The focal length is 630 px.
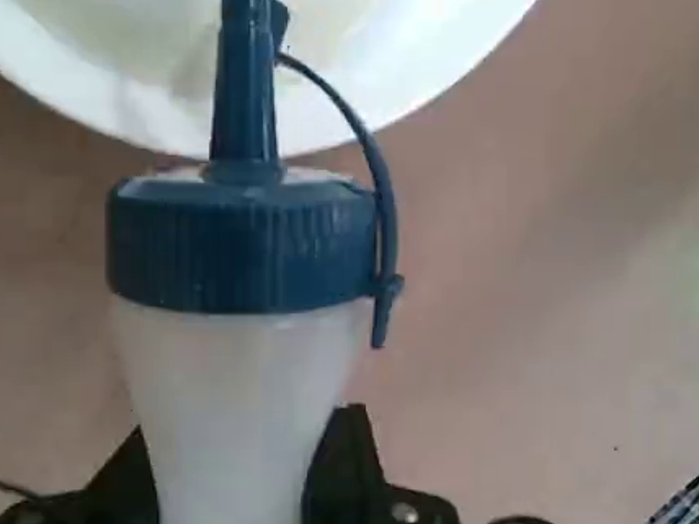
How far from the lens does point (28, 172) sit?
165mm

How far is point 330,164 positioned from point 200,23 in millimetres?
71

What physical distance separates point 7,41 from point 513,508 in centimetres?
50.5

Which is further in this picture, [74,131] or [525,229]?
[525,229]

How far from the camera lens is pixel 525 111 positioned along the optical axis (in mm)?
246

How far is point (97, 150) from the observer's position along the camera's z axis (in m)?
0.171

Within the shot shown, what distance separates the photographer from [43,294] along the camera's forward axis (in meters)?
0.190

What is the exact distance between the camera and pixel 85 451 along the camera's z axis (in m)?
0.242

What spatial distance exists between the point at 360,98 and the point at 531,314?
0.201m

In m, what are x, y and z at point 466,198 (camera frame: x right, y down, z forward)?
(0.047, -0.026, 0.260)

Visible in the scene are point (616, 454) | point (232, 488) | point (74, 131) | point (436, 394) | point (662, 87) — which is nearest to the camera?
point (232, 488)

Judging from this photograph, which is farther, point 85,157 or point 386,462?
point 386,462

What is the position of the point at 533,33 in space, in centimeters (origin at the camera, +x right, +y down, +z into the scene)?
(6.4, -8.0, 22.4)

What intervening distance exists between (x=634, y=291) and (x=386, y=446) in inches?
6.73

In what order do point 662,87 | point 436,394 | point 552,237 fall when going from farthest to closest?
point 436,394, point 552,237, point 662,87

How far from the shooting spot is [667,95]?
0.928ft

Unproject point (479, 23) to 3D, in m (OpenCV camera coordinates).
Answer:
(0.037, -0.069, 0.182)

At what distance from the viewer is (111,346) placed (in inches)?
8.52

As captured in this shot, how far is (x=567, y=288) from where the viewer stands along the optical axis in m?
0.344

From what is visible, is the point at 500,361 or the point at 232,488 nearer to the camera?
the point at 232,488

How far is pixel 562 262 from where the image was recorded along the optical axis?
0.326m

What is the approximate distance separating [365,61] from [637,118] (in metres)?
0.159

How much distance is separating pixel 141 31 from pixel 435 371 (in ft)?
0.767
